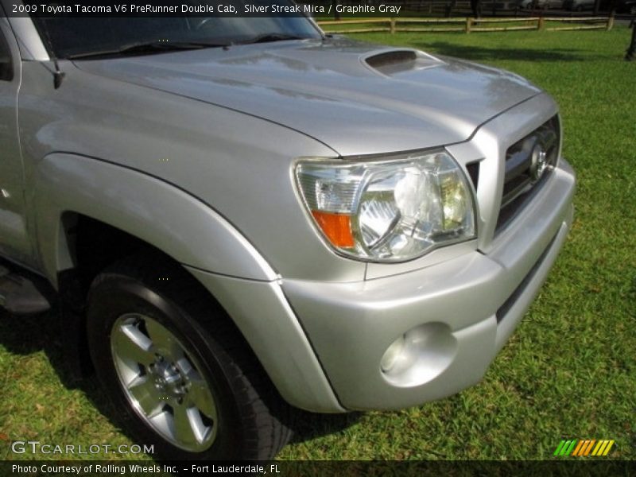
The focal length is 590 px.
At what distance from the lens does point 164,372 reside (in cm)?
207

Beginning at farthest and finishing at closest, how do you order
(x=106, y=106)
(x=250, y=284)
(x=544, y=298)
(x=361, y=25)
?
(x=361, y=25)
(x=544, y=298)
(x=106, y=106)
(x=250, y=284)

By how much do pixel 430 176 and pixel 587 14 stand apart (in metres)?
36.1

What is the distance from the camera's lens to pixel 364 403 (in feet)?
5.57

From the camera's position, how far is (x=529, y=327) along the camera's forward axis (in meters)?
3.02

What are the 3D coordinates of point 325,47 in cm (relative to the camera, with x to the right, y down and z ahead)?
(4, -90, 277)

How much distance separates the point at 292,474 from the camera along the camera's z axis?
2211 mm

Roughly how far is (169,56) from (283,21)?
3.33 feet

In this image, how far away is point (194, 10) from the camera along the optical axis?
2.71m

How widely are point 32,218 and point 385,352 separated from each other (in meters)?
1.40

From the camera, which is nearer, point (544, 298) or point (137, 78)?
point (137, 78)

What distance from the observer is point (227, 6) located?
9.43ft

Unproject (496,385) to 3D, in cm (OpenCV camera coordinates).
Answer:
(79, 65, 261)

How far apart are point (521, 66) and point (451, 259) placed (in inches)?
514

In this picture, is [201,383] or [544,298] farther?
[544,298]

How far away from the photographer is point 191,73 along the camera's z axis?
207 centimetres

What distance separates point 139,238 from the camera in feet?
6.13

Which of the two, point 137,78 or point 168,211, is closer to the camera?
point 168,211

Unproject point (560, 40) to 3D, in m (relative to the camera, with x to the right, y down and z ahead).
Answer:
(8.50, -6.96, 20.70)

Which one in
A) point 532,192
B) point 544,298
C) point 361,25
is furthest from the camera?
point 361,25

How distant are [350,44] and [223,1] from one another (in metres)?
0.66

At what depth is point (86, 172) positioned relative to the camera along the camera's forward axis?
1854 millimetres

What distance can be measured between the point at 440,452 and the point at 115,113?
1699 mm
